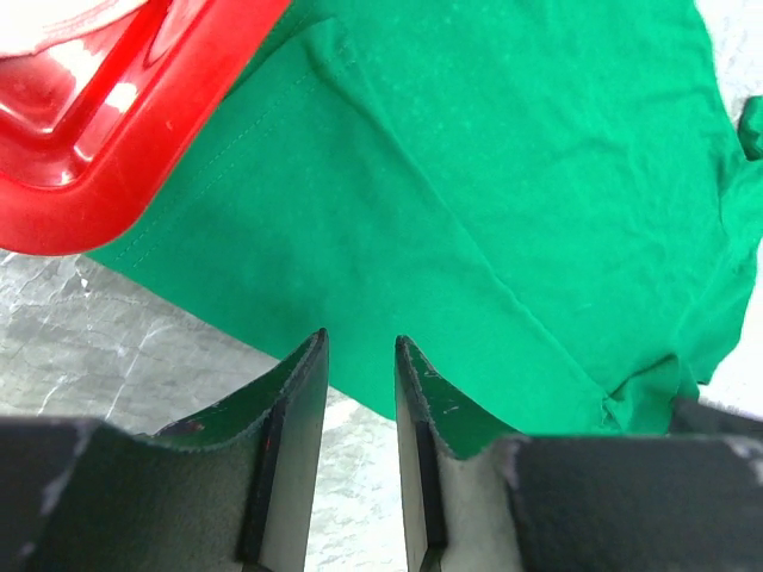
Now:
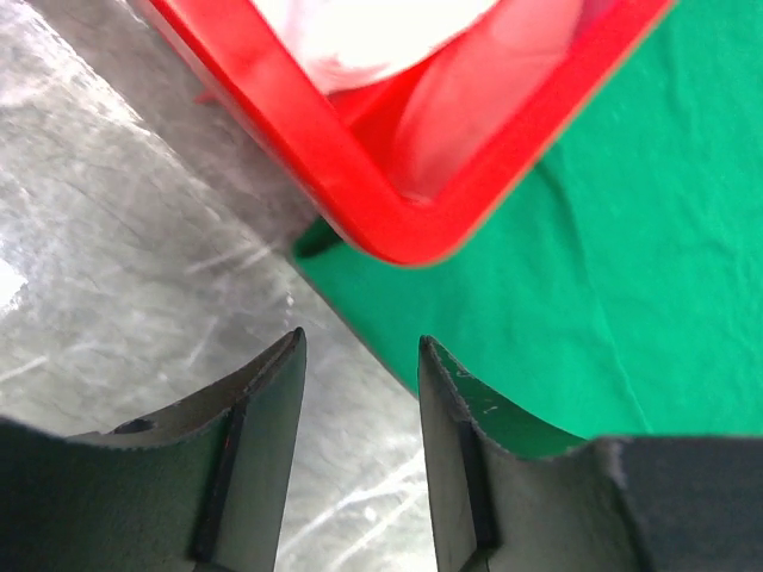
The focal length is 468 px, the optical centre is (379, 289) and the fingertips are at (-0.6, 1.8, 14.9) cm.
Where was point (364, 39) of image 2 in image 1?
out of view
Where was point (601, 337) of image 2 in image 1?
[471, 260]
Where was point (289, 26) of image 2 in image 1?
out of view
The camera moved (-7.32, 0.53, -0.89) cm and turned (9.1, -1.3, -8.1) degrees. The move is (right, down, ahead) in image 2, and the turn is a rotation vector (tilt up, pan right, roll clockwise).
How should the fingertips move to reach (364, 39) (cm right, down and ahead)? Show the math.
Same point in image 1: out of view, so can't triangulate
Estimated depth ≈ 14.8 cm
Right of the camera = (x − centre x) × depth / focal length = (364 − 379) × 14.8 / 468 = -0.5 cm
Down from the camera = (y − centre y) × depth / focal length = (39 − 289) × 14.8 / 468 = -7.9 cm
Offset = (right, down, depth) − fingertips = (-0.5, -7.9, 14.8) − (-0.6, 1.8, 14.9) = (0.1, -9.7, -0.1) cm
Would the fingertips close on that exact spot? no
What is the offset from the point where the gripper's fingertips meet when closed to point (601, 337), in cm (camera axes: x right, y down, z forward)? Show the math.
Same point in image 1: (471, 260)
Lens distortion: small
Corrected for the turn = (471, 260) rotated by (-9.1, 1.3, 8.1) degrees = (480, 348)
Disparity in x = 480 − 601 = -121 px
Pixels from centre = 480 − 379 = 101 px
Depth = (focal length × move right − pixels from centre × move ahead) / disparity = (468 × (-7.32) − 101 × (-0.89)) / (-121) = (-3425.76 − (-89.89)) / (-121) = -3335.87 / (-121) = 27.6 cm
Right of the camera = (x − centre x) × depth / focal length = (601 − 379) × 27.6 / 468 = 13.1 cm
Down from the camera = (y − centre y) × depth / focal length = (337 − 289) × 27.6 / 468 = 2.8 cm
Offset = (right, down, depth) − fingertips = (13.1, 2.8, 27.6) − (-0.6, 1.8, 14.9) = (13.7, 1.0, 12.7) cm
Would the fingertips close on that exact spot? no
